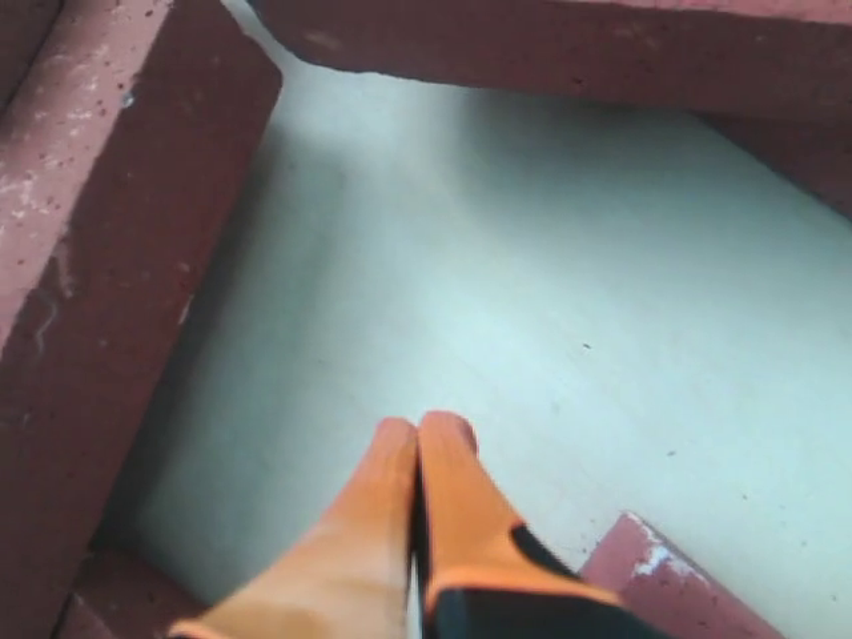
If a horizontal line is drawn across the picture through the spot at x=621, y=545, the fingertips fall above it.
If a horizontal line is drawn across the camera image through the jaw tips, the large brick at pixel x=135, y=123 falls above it.
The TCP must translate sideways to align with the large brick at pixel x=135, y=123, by 0.077 metres left.
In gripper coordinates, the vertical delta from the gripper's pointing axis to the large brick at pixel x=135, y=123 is 0.052 metres up.
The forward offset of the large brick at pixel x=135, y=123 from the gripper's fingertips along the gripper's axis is 0.084 metres.
